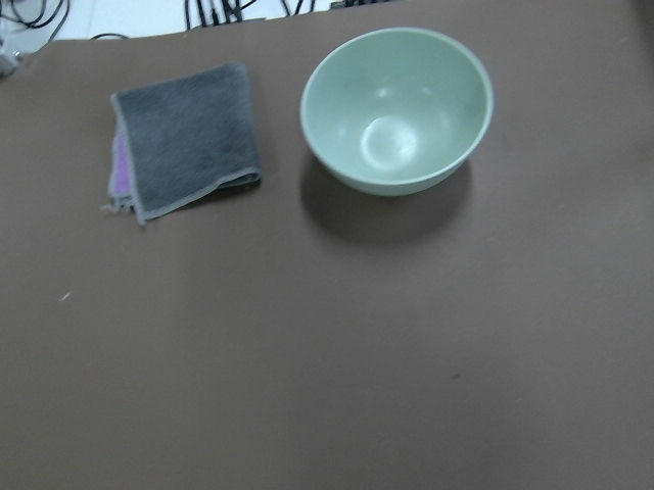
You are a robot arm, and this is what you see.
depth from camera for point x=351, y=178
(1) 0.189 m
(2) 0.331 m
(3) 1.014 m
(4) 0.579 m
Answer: 2
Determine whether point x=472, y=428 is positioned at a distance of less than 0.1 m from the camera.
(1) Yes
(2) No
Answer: 2
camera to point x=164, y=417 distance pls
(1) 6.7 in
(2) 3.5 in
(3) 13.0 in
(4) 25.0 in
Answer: 3
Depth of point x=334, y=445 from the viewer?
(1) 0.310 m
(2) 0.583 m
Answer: 1
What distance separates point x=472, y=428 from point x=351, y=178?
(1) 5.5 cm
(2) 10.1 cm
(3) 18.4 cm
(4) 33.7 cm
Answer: 3
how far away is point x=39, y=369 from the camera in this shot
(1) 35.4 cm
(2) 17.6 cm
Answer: 1
